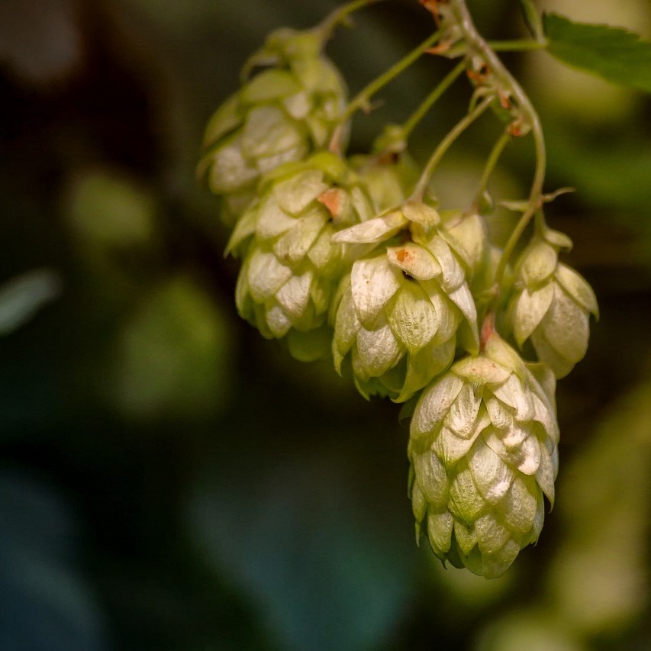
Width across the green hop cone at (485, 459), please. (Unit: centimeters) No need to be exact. 2
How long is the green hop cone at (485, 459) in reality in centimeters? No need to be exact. 3
